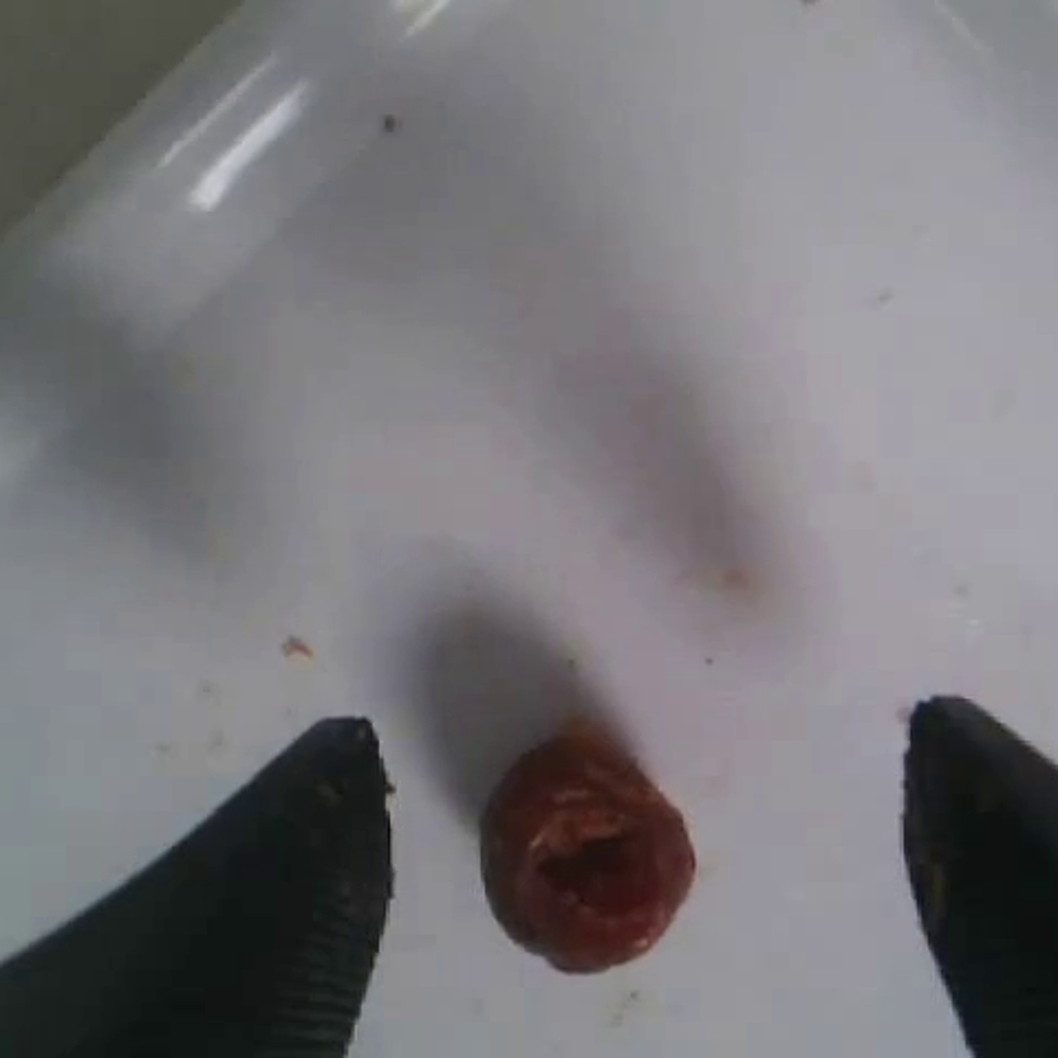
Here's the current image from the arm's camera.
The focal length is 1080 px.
[INFO] distance the tray located at (x=851, y=307) to the loose date located at (x=587, y=858): 7.6 cm
[INFO] range to the tray: 14.0 cm
[INFO] the loose date depth: 13.0 cm
[INFO] the loose date physical width: 2.5 cm
